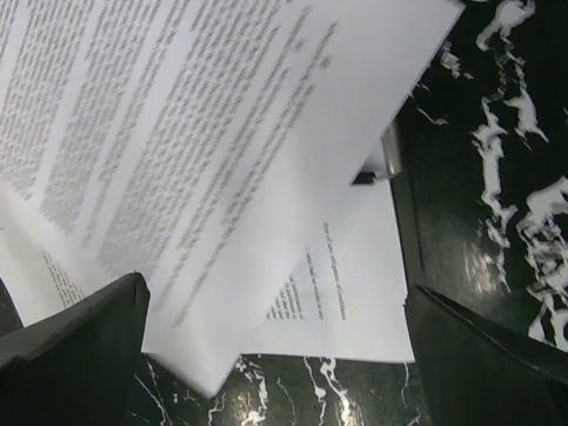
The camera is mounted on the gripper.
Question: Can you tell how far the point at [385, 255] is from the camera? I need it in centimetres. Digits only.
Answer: 23.2

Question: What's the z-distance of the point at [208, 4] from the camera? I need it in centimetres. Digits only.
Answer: 22.1

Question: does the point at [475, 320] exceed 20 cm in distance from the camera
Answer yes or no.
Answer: No

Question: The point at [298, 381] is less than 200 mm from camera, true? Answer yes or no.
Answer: No

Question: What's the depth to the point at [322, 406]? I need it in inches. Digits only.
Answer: 11.0

